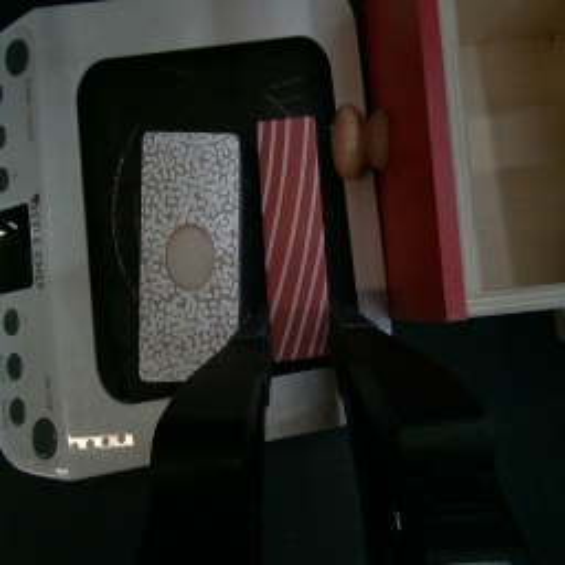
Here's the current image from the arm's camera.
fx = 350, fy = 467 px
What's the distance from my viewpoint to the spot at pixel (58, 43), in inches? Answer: 6.1 inches.
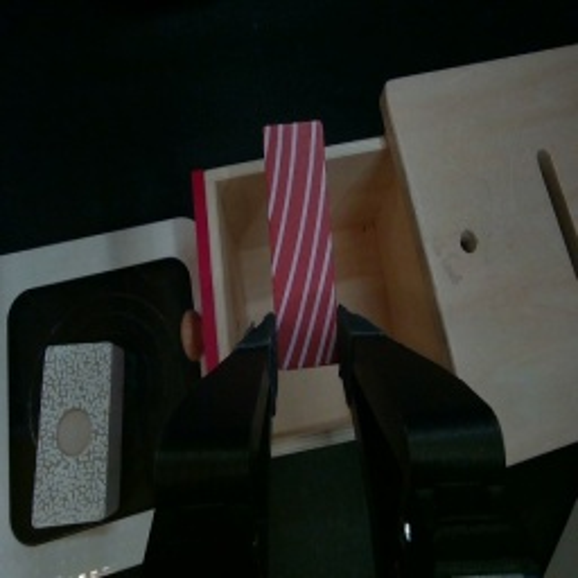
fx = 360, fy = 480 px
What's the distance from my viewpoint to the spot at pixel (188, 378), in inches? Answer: 9.8 inches.
